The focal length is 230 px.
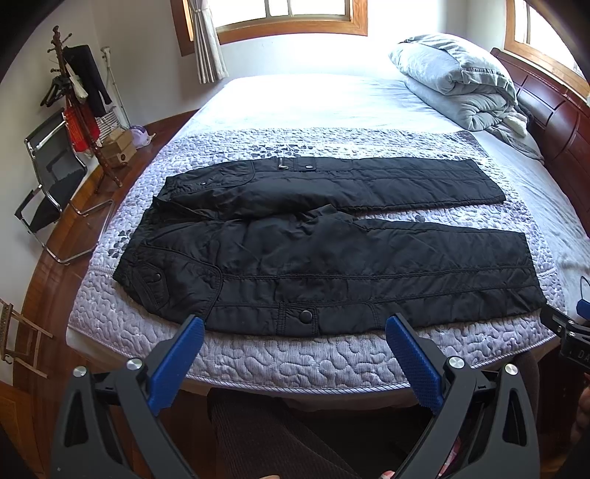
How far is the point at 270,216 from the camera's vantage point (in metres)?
0.44

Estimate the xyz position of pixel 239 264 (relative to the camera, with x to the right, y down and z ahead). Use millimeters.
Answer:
(-95, 25, 385)

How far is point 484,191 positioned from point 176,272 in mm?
824

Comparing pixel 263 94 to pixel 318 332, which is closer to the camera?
pixel 318 332

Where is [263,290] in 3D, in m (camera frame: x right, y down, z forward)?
(-0.051, 0.064, 0.359)

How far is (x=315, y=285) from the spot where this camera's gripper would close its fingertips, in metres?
0.24

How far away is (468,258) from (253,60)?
2.33 meters

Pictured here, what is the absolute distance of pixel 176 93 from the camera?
1.85m

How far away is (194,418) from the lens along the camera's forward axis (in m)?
0.73

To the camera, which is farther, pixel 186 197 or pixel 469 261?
pixel 186 197

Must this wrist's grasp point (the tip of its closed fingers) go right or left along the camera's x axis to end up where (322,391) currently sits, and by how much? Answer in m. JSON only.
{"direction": "right", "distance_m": 0.042}

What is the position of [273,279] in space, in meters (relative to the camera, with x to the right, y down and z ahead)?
(-0.034, 0.048, 0.365)

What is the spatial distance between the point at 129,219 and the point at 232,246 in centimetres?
39.9

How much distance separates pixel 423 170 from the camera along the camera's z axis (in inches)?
21.46

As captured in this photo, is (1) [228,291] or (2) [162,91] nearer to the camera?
(1) [228,291]

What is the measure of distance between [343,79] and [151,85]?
214.3cm

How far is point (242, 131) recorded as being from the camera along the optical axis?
78.2 centimetres

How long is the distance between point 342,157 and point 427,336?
0.53m

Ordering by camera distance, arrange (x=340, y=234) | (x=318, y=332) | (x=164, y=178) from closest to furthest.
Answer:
(x=318, y=332), (x=340, y=234), (x=164, y=178)

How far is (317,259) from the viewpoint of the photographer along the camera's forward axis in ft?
1.25

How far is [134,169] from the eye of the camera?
182.7cm

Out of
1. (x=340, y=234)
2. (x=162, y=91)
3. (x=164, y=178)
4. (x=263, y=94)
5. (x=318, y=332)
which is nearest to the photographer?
(x=318, y=332)

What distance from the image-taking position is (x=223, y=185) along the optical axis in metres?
0.53

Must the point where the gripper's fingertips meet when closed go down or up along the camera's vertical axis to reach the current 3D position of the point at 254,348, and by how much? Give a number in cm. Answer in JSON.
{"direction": "down", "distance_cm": 12.1}

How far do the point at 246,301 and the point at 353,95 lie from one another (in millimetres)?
1207

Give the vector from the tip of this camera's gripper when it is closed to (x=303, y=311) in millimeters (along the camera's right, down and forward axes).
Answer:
(14, 61, 216)

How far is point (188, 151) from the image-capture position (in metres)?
0.73
